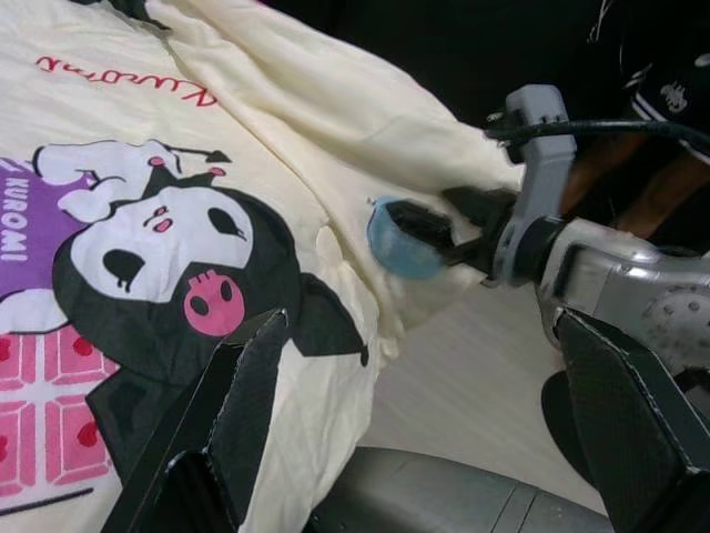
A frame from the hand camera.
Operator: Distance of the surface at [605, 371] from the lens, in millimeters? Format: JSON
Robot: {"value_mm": 84}
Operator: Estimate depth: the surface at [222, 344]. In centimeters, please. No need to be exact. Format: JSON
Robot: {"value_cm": 9}
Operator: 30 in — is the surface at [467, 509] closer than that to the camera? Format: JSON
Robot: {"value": true}
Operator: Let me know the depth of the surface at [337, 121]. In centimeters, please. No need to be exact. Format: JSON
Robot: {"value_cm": 39}
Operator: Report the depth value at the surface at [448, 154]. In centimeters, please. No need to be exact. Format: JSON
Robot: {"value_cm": 37}
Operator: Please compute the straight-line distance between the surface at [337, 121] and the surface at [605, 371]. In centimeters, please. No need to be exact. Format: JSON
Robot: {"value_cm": 35}
